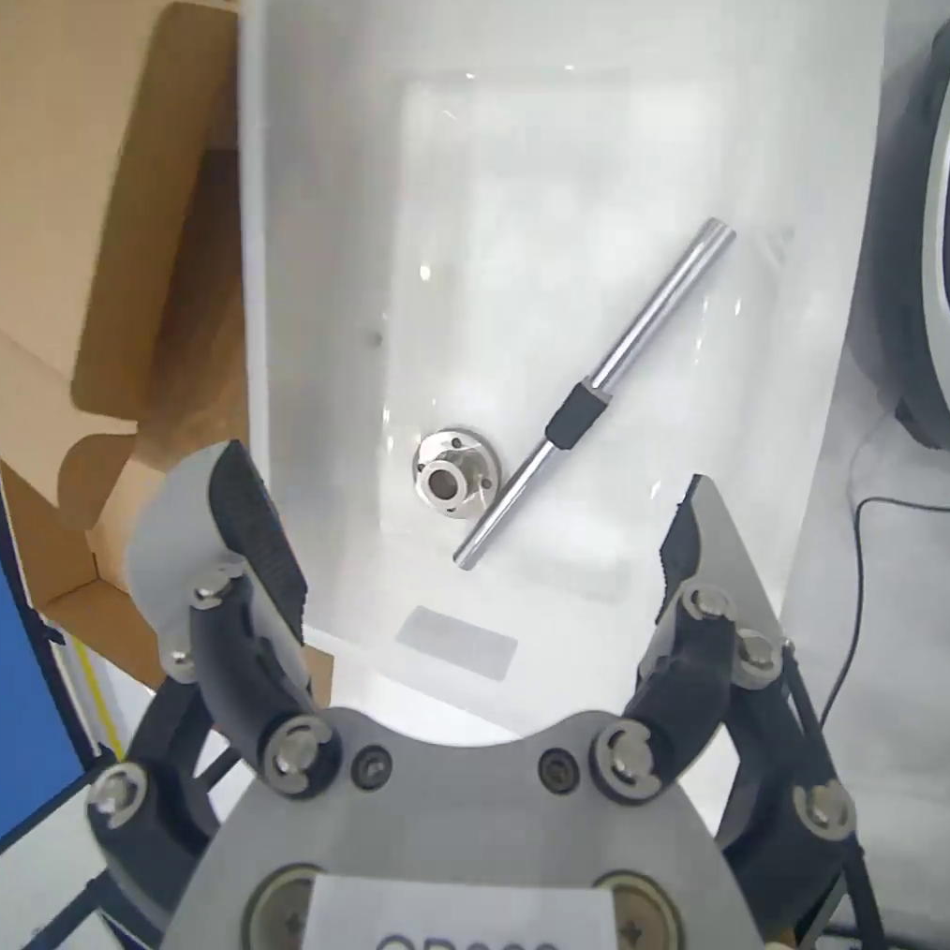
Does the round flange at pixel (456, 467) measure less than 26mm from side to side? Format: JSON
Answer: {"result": false}
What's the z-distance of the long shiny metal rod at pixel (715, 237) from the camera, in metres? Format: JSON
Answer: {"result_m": 0.195}
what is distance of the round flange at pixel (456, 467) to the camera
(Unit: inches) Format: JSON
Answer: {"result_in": 10.2}
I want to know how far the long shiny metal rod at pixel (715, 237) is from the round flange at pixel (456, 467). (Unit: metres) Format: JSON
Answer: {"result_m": 0.166}
